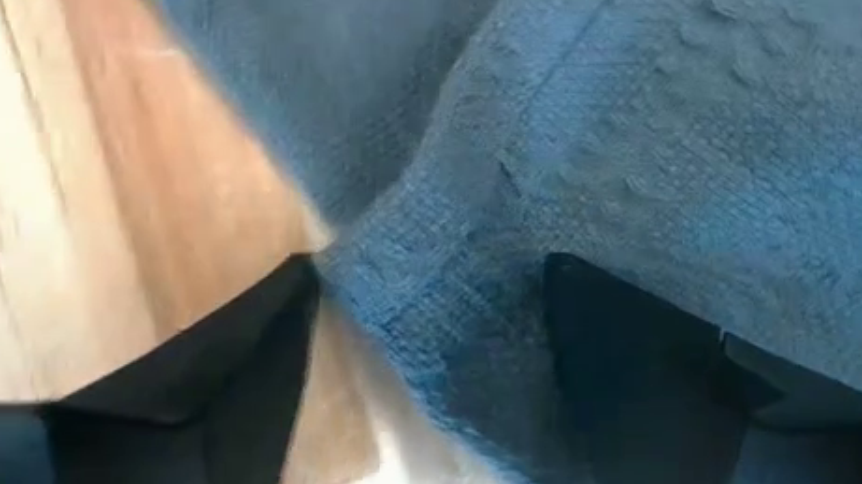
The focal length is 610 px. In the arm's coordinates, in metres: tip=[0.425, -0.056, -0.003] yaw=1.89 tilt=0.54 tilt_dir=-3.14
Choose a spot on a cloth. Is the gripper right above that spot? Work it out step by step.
Cloth: at (692, 120)
Where the gripper would land: (440, 281)
Error right in the picture ≈ 0.038 m
Error up in the picture ≈ 0.025 m
Picture right, in the arm's axes = (cos(yaw), sin(yaw)) = (cos(1.89), sin(1.89)) = (-0.314, 0.949)
Picture up, in the arm's axes = (-sin(yaw), cos(yaw)) = (-0.949, -0.314)
Move = error right × picture right + error up × picture up = 0.038 × (-0.314, 0.949) + 0.025 × (-0.949, -0.314) = (-0.036, 0.028) m
Goal = tip + move = (0.425, -0.056) + (-0.036, 0.028) = (0.389, -0.028) m
Distance to move = √((-0.036)² + 0.028²) = 0.046 m
Lined up (within 0.02 m)? 0.046 ≥ 0.02, so no
